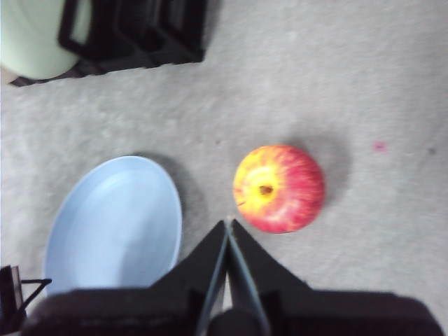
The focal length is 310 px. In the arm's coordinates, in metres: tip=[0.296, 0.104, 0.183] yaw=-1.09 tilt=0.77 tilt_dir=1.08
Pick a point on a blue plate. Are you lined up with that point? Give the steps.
Blue plate: at (115, 220)
Going straight down, the gripper lands at: (319, 238)
Error right in the image ≈ -0.256 m
Error up in the image ≈ 0.021 m
Image right, in the arm's axes = (cos(yaw), sin(yaw)) = (cos(-1.09), sin(-1.09)) = (0.462, -0.887)
Image up, in the arm's axes = (-sin(yaw), cos(yaw)) = (0.887, 0.462)
Move = error right × image right + error up × image up = -0.256 × (0.462, -0.887) + 0.021 × (0.887, 0.462) = (-0.100, 0.237) m
New position = tip + move = (0.296, 0.104) + (-0.100, 0.237) = (0.196, 0.341) m
Distance to move = √((-0.100)² + 0.237²) = 0.257 m
Lined up (within 0.02 m)? 0.257 ≥ 0.02, so no
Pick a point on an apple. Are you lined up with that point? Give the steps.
Apple: at (279, 187)
Going straight down, the gripper lands at: (319, 238)
Error right in the image ≈ -0.013 m
Error up in the image ≈ 0.036 m
Image right, in the arm's axes = (cos(yaw), sin(yaw)) = (cos(-1.09), sin(-1.09)) = (0.462, -0.887)
Image up, in the arm's axes = (-sin(yaw), cos(yaw)) = (0.887, 0.462)
Move = error right × image right + error up × image up = -0.013 × (0.462, -0.887) + 0.036 × (0.887, 0.462) = (0.026, 0.028) m
New position = tip + move = (0.296, 0.104) + (0.026, 0.028) = (0.322, 0.132) m
Distance to move = √(0.026² + 0.028²) = 0.038 m
Lined up (within 0.02 m)? 0.038 ≥ 0.02, so no
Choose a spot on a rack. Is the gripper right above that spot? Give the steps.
Rack: at (141, 31)
Going straight down, the gripper lands at: (319, 238)
Error right in the image ≈ -0.186 m
Error up in the image ≈ 0.239 m
Image right, in the arm's axes = (cos(yaw), sin(yaw)) = (cos(-1.09), sin(-1.09)) = (0.462, -0.887)
Image up, in the arm's axes = (-sin(yaw), cos(yaw)) = (0.887, 0.462)
Move = error right × image right + error up × image up = -0.186 × (0.462, -0.887) + 0.239 × (0.887, 0.462) = (0.126, 0.275) m
New position = tip + move = (0.296, 0.104) + (0.126, 0.275) = (0.422, 0.379) m
Distance to move = √(0.126² + 0.275²) = 0.302 m
Lined up (within 0.02 m)? 0.302 ≥ 0.02, so no
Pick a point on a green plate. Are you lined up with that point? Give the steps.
Green plate: at (35, 36)
Going straight down, the gripper lands at: (319, 238)
Error right in the image ≈ -0.282 m
Error up in the image ≈ 0.222 m
Image right, in the arm's axes = (cos(yaw), sin(yaw)) = (cos(-1.09), sin(-1.09)) = (0.462, -0.887)
Image up, in the arm's axes = (-sin(yaw), cos(yaw)) = (0.887, 0.462)
Move = error right × image right + error up × image up = -0.282 × (0.462, -0.887) + 0.222 × (0.887, 0.462) = (0.067, 0.353) m
New position = tip + move = (0.296, 0.104) + (0.067, 0.353) = (0.363, 0.457) m
Distance to move = √(0.067² + 0.353²) = 0.359 m
Lined up (within 0.02 m)? 0.359 ≥ 0.02, so no
